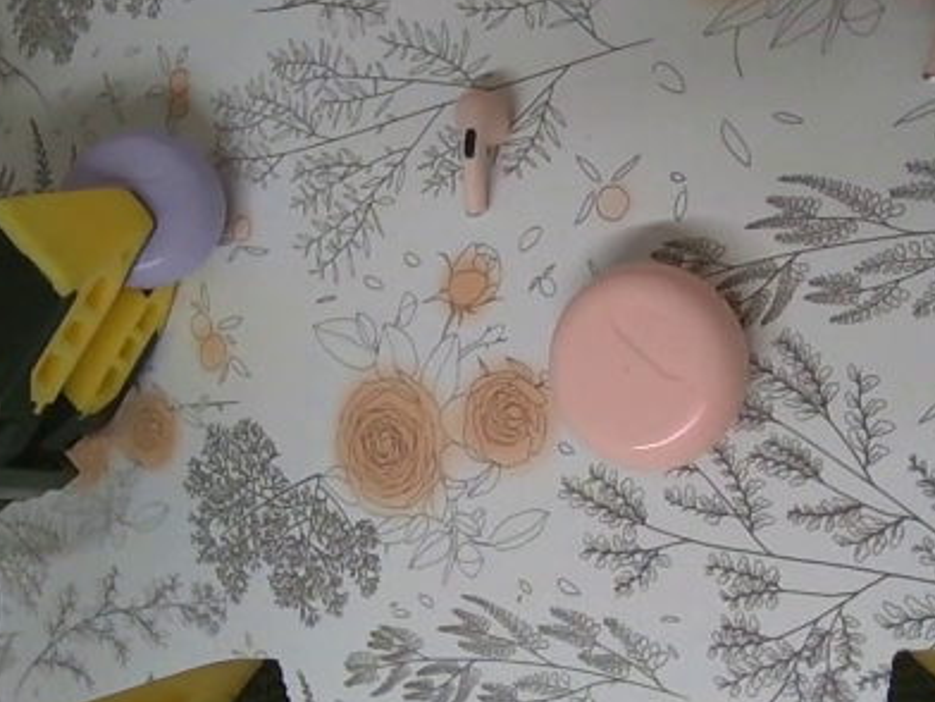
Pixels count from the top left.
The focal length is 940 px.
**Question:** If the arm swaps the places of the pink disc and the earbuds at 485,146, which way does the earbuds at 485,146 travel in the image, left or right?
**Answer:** right

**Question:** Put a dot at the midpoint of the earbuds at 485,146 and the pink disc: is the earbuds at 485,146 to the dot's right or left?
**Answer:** left

